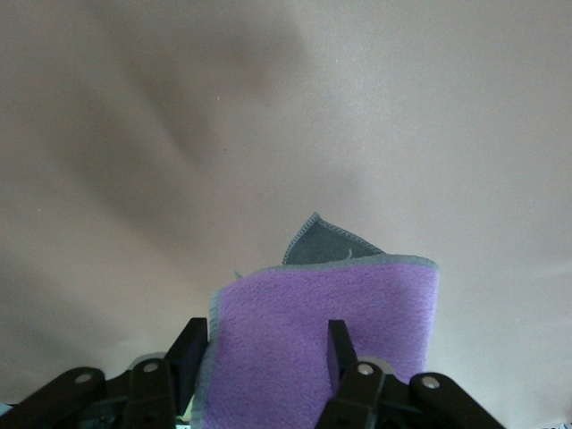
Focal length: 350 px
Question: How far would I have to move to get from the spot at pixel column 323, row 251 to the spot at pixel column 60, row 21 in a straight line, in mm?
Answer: 269 mm

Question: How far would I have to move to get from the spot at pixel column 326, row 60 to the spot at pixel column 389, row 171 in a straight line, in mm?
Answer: 143 mm

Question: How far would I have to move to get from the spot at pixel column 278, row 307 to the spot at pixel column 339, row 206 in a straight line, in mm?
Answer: 237 mm

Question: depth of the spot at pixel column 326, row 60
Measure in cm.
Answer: 29.9 cm

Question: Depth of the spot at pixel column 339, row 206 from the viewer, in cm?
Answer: 41.1 cm

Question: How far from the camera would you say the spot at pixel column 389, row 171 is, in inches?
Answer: 15.1 in

